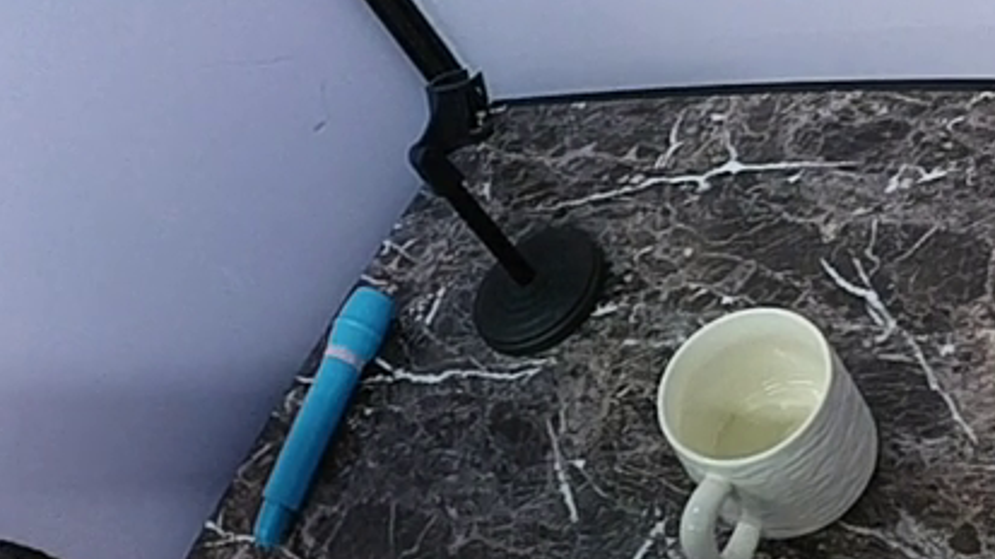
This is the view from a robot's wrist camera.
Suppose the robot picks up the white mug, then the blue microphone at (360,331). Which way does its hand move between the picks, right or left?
Left
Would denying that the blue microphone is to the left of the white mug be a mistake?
Yes
